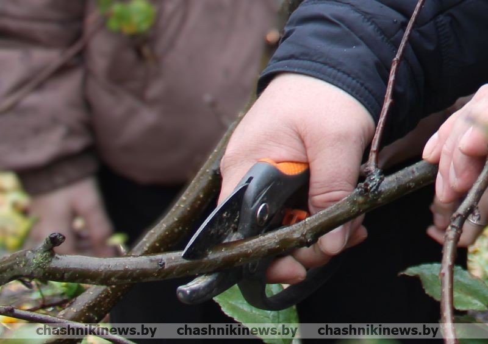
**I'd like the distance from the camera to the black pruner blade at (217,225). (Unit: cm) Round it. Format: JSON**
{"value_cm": 66}

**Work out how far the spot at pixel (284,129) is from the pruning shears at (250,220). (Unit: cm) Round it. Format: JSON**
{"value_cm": 6}

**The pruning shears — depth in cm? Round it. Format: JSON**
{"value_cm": 67}

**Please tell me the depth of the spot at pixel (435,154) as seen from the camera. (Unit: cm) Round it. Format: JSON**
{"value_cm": 66}

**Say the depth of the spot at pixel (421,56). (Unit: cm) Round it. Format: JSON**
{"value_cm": 73}

